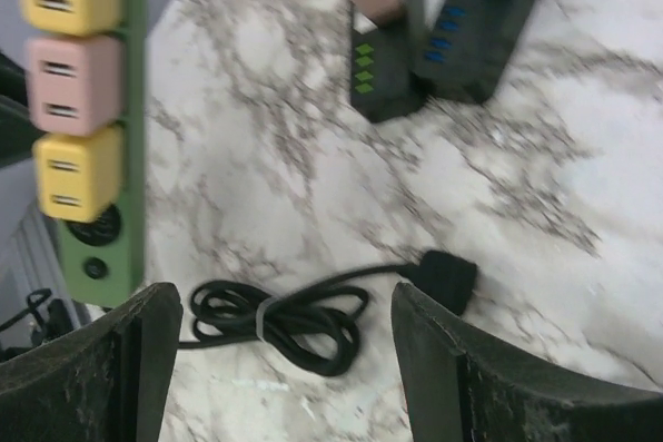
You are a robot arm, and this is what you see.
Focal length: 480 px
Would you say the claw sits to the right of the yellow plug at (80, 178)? Yes
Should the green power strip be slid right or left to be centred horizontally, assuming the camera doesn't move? Right
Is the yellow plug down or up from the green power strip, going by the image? Up
